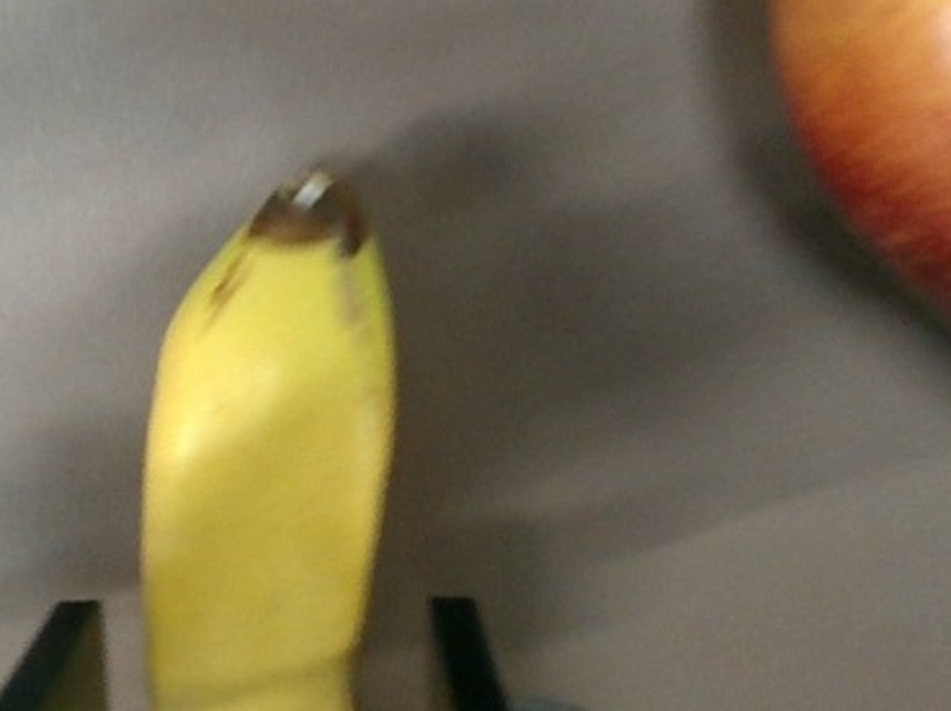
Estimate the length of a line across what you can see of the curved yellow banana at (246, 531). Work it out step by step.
Real span ≈ 3.4 cm
Edge pixels: (146, 536), (377, 525)
Span in pixels = √((377 − 146)² + (536 − 525)²) = 231 px
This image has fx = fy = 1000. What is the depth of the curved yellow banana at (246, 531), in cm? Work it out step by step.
Depth = focal length × real span / span in pixels = 1000 × 3.4 / 231 = 14.7 cm
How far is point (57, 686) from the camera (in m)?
0.13
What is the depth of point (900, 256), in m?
0.13
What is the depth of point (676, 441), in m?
0.17
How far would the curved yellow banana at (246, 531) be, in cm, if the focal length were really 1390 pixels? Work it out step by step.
Depth = focal length × real span / span in pixels = 1390 × 3.4 / 231 = 20.5 cm
